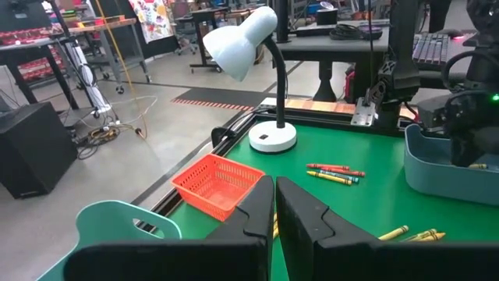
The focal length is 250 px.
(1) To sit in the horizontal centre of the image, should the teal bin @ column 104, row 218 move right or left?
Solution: right
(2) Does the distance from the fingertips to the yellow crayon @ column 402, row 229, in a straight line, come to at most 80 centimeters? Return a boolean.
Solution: True
